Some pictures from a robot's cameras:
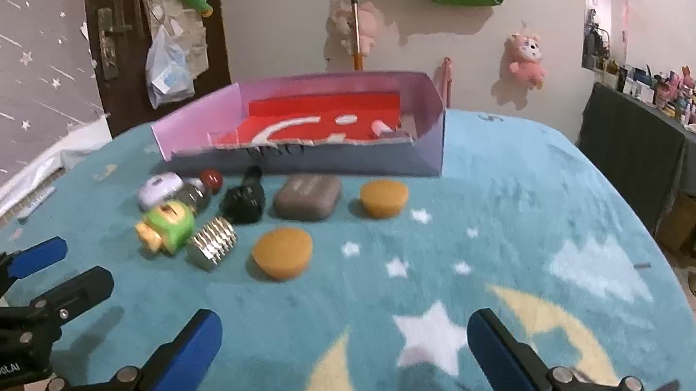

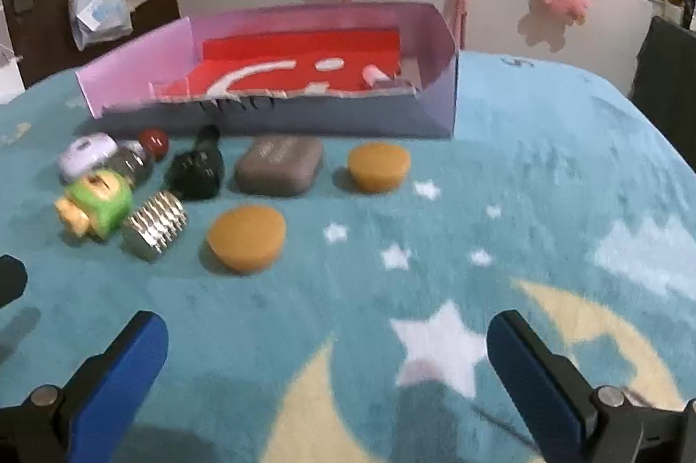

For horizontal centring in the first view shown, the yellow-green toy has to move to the right.
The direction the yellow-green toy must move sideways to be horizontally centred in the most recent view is right.
